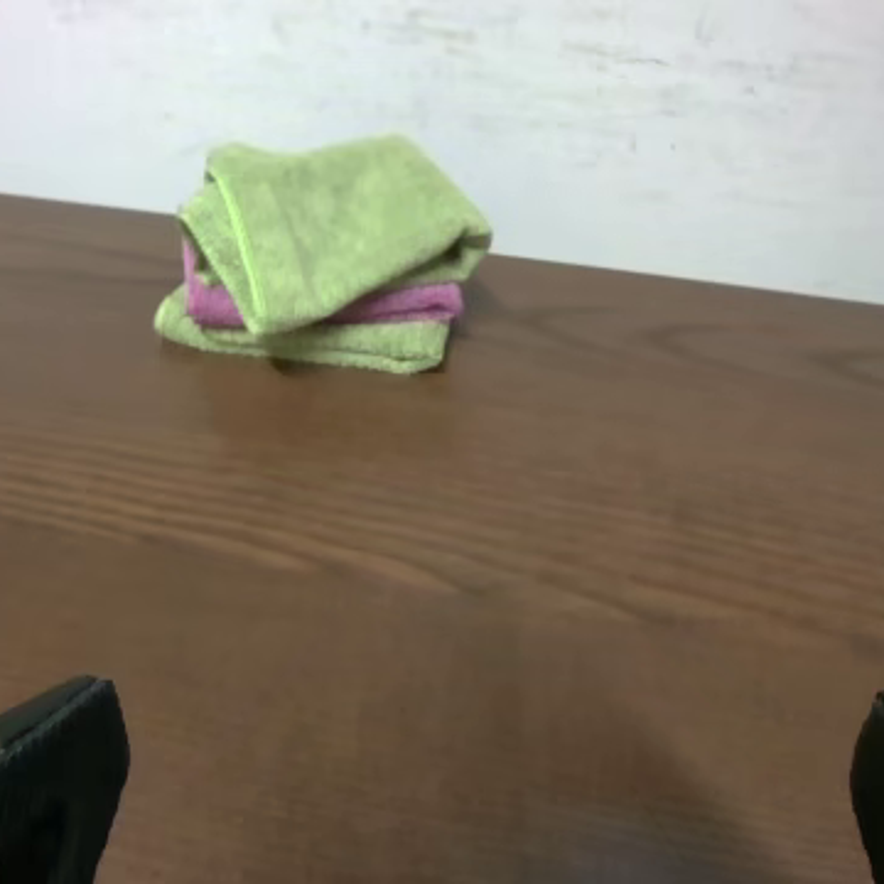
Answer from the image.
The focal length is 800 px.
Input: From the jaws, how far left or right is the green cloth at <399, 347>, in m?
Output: 0.050 meters left
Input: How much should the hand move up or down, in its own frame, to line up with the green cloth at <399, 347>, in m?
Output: 0.081 meters down
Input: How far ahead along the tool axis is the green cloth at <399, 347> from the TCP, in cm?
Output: ~36.6 centimeters
